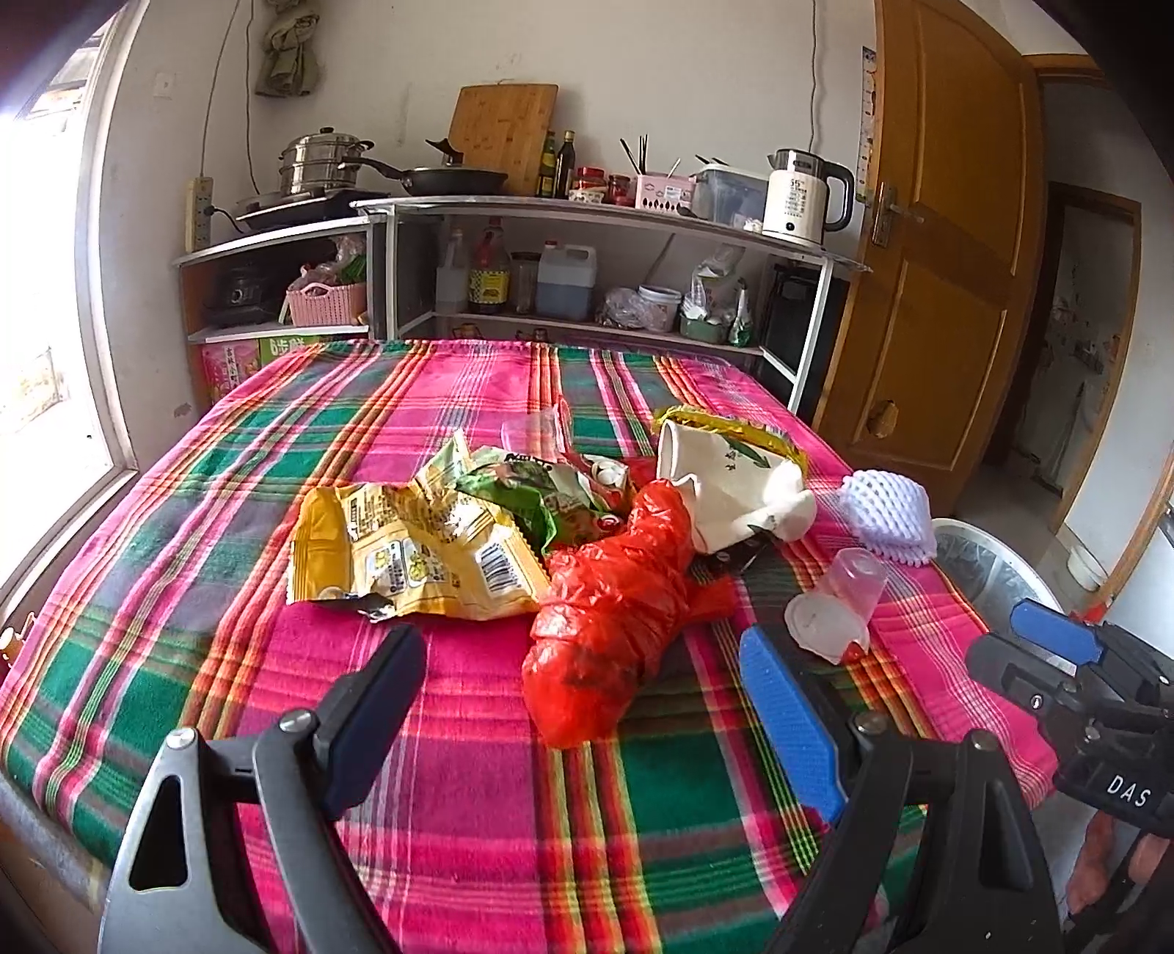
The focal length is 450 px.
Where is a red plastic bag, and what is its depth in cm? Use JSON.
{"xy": [621, 597], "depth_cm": 13.7}
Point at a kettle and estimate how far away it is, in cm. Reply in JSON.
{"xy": [797, 190], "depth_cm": 73.0}
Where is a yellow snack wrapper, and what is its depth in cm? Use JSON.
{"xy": [417, 548], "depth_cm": 19.0}
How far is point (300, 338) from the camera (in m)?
0.97
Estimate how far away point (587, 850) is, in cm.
10.9
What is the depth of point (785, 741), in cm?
8.0
